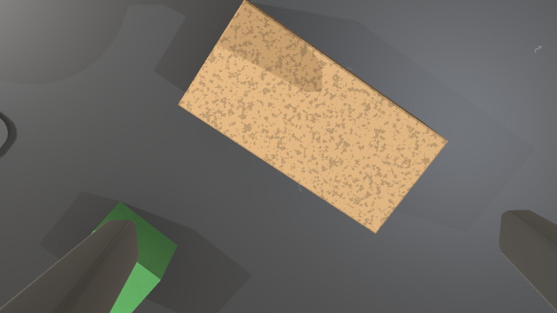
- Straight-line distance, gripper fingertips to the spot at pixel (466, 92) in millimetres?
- ~180 mm
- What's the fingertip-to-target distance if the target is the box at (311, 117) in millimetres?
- ~110 mm
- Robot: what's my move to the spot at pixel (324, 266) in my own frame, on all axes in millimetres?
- 18 mm to the right, then 88 mm down, then 157 mm forward
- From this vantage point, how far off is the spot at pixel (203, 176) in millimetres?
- ~289 mm
